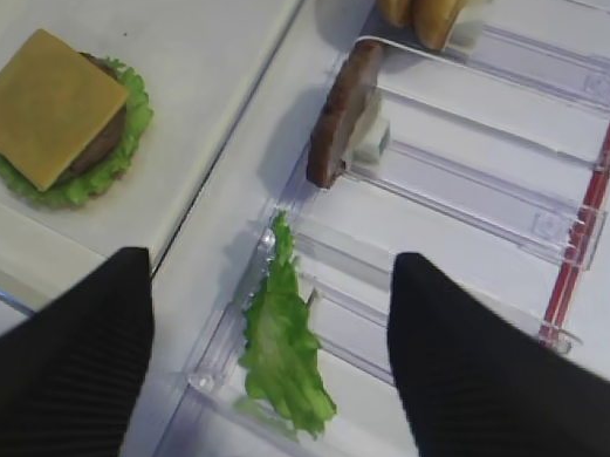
Someone named the side of the patty at (108,138) that the red strip at (584,226) is on and got it right. Which side did they name, left or right? Format: JSON
Answer:
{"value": "right"}
Which side of the gripper, from the camera's view, would a correct description put the red strip at (584,226) on, right or left? Format: JSON
Answer:
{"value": "right"}
